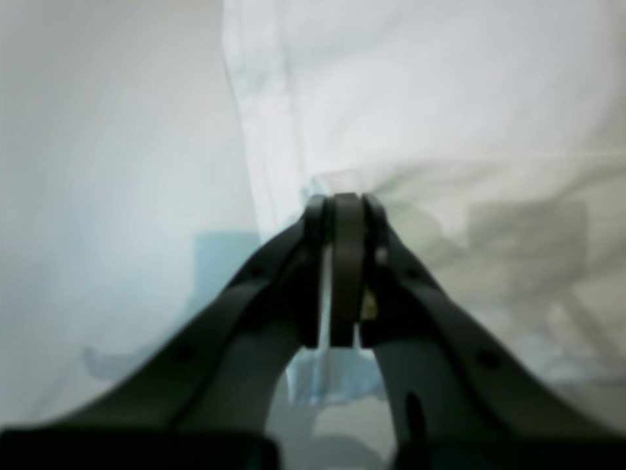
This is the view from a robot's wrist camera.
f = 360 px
Input: Tell me how far into the scene the point at (242,146) sits, measured from the camera. (in cm)
Output: 16.5
Input: Not the pixel distance, the real one: how far is the point at (283,199) from the point at (233,157) in cm?
Output: 3.5
Input: depth from camera for the point at (325,118)
(in cm)
Output: 14.5
Input: If I'm looking through this camera, how far away is the point at (233,157) in cm?
Output: 16.6
Input: Compute the depth of the point at (6,299) in camera coordinates. (in cm)
Output: 19.3
Input: How far apart are the point at (325,118) and the point at (6,299) in real space, point to point in cm?
Output: 18.8
Input: By what amount is the point at (283,199) deeper than the point at (285,243) in cm?
Output: 5.5
